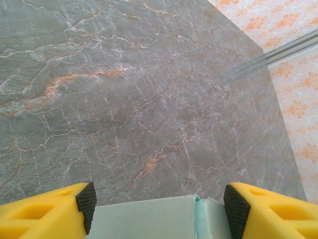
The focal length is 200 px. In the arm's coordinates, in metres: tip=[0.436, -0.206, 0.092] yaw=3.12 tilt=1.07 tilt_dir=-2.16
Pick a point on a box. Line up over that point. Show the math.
Box: at (149, 219)
Spot straight below the gripper: (154, 192)
Gap right in the picture ≈ -0.001 m
Gap up in the picture ≈ -0.012 m
Picture right, in the arm's axes = (cos(yaw), sin(yaw)) = (cos(3.12), sin(3.12)) = (-1.000, 0.022)
Picture up, in the arm's axes = (-sin(yaw), cos(yaw)) = (-0.022, -1.000)
Move = gap right × picture right + gap up × picture up = -0.001 × (-1.000, 0.022) + (-0.012) × (-0.022, -1.000) = (0.001, 0.012) m
New position = tip + move = (0.436, -0.206) + (0.001, 0.012) = (0.437, -0.194) m
Distance to move = √(0.001² + 0.012²) = 0.012 m
Lined up to begin with (within 0.02 m)? 0.012 < 0.02, so yes
